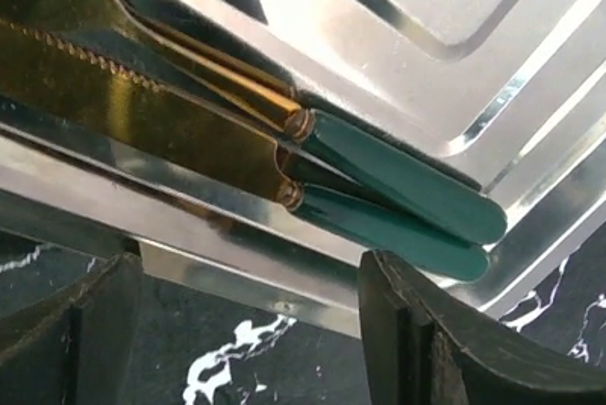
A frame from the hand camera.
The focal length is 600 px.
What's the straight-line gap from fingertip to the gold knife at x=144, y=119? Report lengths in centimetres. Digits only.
4.3

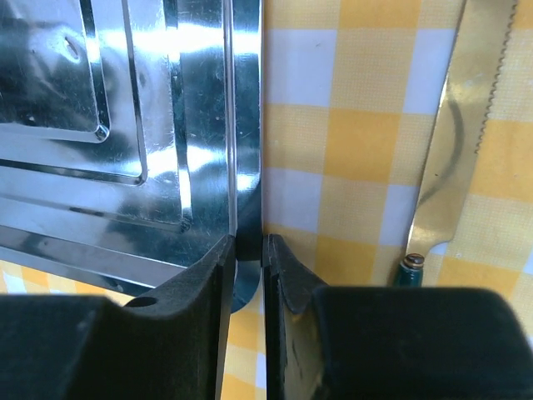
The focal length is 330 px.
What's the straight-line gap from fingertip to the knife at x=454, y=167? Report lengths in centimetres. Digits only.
8.7

